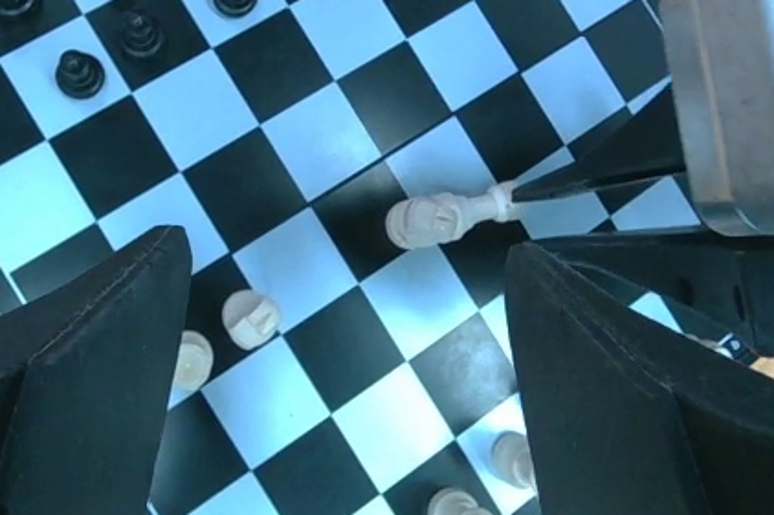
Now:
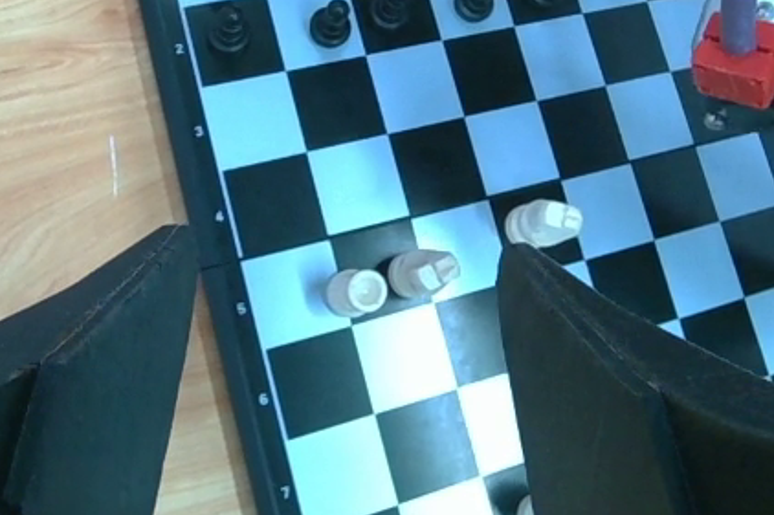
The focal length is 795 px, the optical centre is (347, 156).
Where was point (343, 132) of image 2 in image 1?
[131, 187]
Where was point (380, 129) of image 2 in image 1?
[171, 169]
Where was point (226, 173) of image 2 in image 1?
[14, 273]
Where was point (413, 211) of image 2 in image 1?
[232, 246]
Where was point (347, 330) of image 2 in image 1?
[196, 395]
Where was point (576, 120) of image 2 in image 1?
[384, 87]
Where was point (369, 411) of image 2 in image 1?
[244, 469]
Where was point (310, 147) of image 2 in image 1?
[99, 215]
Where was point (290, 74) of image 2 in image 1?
[53, 141]
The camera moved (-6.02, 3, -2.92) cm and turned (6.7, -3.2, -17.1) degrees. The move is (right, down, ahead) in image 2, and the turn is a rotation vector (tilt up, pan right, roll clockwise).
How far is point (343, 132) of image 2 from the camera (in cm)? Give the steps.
In image 1: (131, 187)
Lens distortion: small
Corrected for the turn = (131, 187) rotated by (-6.7, 3.2, 17.1) degrees = (163, 220)
Disparity in x = 163 - 343 = -180 px
Pixels from centre = 163 - 347 = -184 px
Depth = (focal length * move right - pixels from centre * move ahead) / disparity = (795 * (-6.02) - (-184) * (-2.92)) / (-180) = (-4785.9 - 537.28) / (-180) = -5323.18 / (-180) = 29.6 cm
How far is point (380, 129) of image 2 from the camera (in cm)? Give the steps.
In image 1: (171, 169)
Lens distortion: small
Corrected for the turn = (171, 169) rotated by (-6.7, 3.2, 17.1) degrees = (206, 215)
Disparity in x = 206 - 380 = -174 px
Pixels from centre = 206 - 347 = -141 px
Depth = (focal length * move right - pixels from centre * move ahead) / disparity = (795 * (-6.02) - (-141) * (-2.92)) / (-174) = (-4785.9 - 411.72) / (-174) = -5197.62 / (-174) = 29.9 cm
